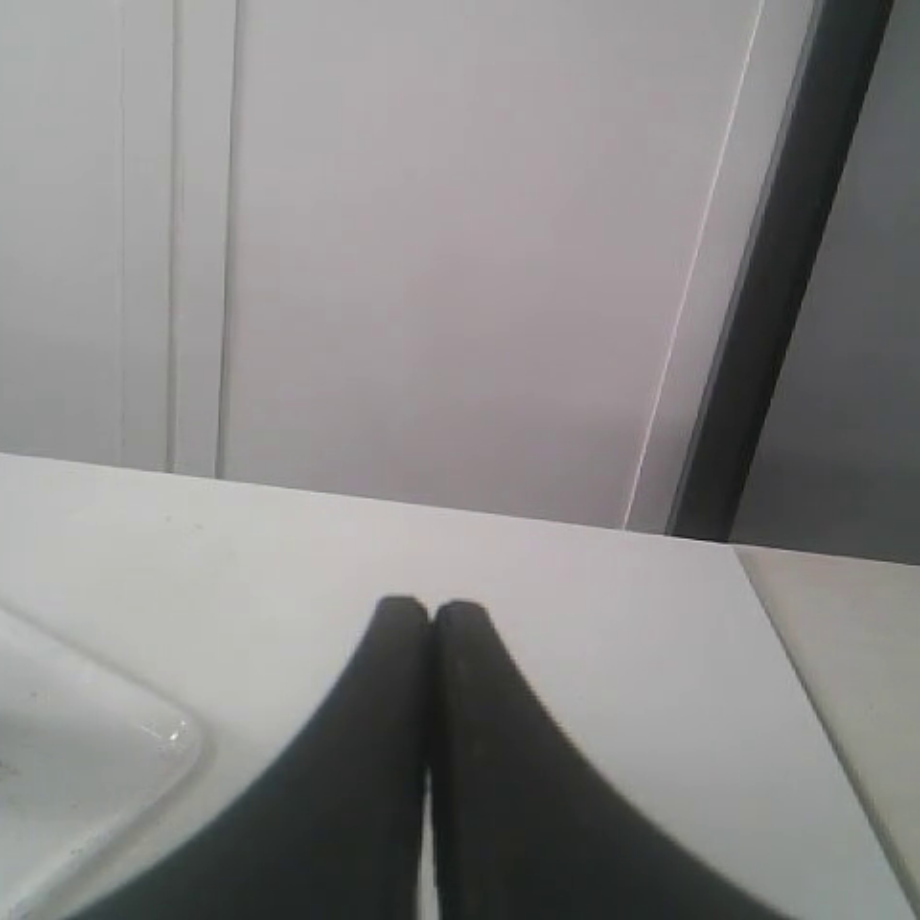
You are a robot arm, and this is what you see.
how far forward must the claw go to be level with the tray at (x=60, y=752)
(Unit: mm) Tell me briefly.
298 mm or so.
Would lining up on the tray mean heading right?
No
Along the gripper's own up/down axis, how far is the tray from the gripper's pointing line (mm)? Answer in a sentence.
Nudge it 257 mm down.
